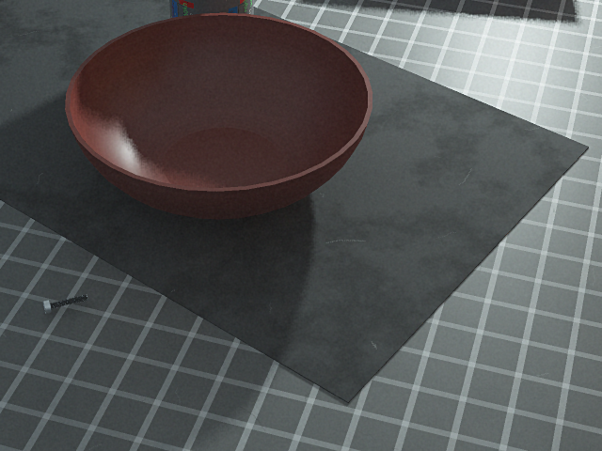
Please report the distance between the lens and the bowl near [219, 113]. Measure in cm. Answer in a sentence.
Looking through the camera, the bowl near [219, 113] is about 80.4 centimetres away.
How far apart, point to point, are the point at [359, 92] and the bowl near [219, 113] (cm)? Answer in a sentence.
The 3D distance between the point at [359, 92] and the bowl near [219, 113] comes to 10.9 centimetres.
Checking: how far is the point at [277, 54] from the bolt near [63, 303] (cm)? Answer in a sentence.
The real-world distance between the point at [277, 54] and the bolt near [63, 303] is approximately 24.3 centimetres.
More than 160 centimetres between the camera and the bolt near [63, 303]?
Nope.
Please tell me the depth of the point at [359, 92] as seen from the camera. Measure in cm. Answer in a sentence.
Looking through the camera, the point at [359, 92] is about 75.1 centimetres away.
What's the as-the-crow-flies distance from the point at [165, 118] to the point at [190, 180] (cm)? Answer in a sentence.
Measured point to point, the point at [165, 118] and the point at [190, 180] are 6.4 centimetres apart.
